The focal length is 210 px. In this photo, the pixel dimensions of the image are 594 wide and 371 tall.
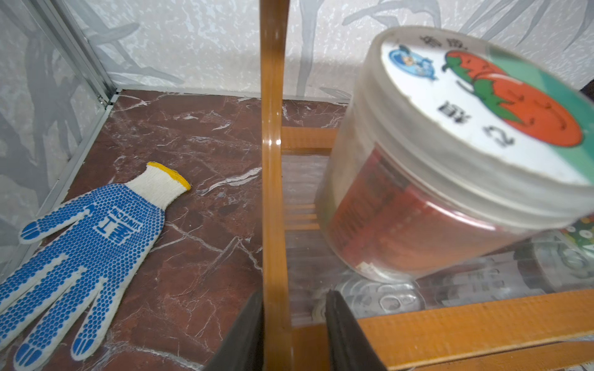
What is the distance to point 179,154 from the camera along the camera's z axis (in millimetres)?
329

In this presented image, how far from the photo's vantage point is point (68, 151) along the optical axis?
1.149ft

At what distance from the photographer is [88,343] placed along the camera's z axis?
19.9cm

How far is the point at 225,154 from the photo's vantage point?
1.121 feet

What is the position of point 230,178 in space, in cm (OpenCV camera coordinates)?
(-10.1, -0.9, 32.0)

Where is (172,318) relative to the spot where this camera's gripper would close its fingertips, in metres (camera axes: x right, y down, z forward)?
(-0.132, 0.084, 0.127)

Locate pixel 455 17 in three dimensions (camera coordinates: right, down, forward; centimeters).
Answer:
(29.7, -29.1, 38.6)

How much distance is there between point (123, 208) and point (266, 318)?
27.8 cm

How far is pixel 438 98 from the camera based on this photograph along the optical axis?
2.46 inches

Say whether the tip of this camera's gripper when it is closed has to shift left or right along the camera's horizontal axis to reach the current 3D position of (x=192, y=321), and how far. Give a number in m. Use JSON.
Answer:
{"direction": "left", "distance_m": 0.111}

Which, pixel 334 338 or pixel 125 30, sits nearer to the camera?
pixel 334 338

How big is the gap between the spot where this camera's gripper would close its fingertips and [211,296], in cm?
18.5

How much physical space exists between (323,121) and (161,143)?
28.7 centimetres

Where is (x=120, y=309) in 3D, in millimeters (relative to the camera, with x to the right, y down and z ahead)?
(-186, 124, 220)

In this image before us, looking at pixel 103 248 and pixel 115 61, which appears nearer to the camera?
pixel 103 248

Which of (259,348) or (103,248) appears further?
(103,248)

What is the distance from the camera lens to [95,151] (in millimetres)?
311

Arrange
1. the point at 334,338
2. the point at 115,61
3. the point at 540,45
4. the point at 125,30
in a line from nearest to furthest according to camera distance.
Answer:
the point at 334,338 → the point at 125,30 → the point at 115,61 → the point at 540,45

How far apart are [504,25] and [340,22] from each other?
1.088ft

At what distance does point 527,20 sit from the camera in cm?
40.4

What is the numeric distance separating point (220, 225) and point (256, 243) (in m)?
0.055

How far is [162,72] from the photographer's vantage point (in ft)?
1.333

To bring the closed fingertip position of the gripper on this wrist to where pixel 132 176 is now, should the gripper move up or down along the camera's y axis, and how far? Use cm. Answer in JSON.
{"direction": "up", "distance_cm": 6.1}

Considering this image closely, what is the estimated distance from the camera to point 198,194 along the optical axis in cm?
29.9

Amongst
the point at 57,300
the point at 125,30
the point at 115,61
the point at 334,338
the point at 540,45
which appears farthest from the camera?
the point at 540,45

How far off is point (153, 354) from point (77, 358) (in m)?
0.064

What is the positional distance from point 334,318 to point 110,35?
1.674 ft
